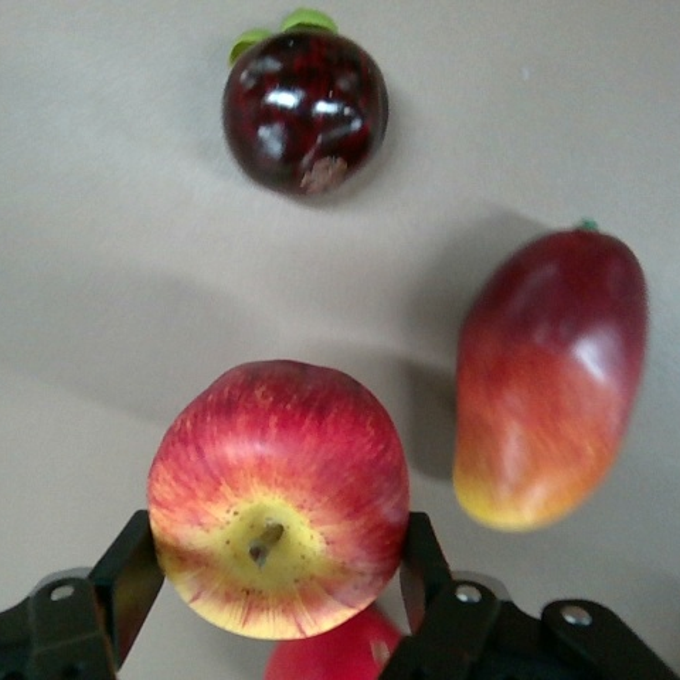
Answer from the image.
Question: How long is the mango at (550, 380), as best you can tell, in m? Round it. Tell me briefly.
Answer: Physically, the mango at (550, 380) is about 0.11 m in length.

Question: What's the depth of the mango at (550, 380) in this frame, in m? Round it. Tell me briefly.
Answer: The camera is separated from the mango at (550, 380) by 0.19 m.

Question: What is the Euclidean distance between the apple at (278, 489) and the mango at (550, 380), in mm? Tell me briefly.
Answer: The 3D distance between the apple at (278, 489) and the mango at (550, 380) comes to 110 mm.

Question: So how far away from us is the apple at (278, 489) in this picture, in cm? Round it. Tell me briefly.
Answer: The range from the camera to the apple at (278, 489) is 13 cm.

